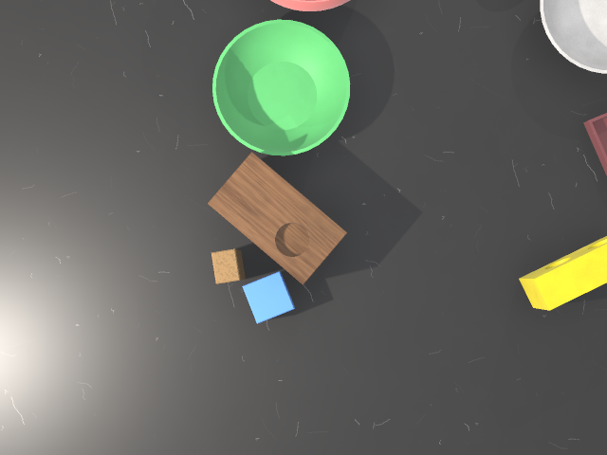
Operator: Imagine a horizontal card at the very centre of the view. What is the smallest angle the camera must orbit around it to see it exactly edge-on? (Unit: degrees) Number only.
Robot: 87
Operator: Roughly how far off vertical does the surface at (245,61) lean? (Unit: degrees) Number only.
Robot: 41
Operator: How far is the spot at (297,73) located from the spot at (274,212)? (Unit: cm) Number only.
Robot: 14
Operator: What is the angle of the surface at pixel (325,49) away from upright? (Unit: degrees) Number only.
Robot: 26
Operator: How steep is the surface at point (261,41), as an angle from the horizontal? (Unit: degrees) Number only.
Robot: 56
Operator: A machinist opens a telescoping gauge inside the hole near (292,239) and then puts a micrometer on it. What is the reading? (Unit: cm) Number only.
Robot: 3
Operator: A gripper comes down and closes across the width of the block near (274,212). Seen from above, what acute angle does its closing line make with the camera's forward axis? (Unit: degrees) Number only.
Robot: 40
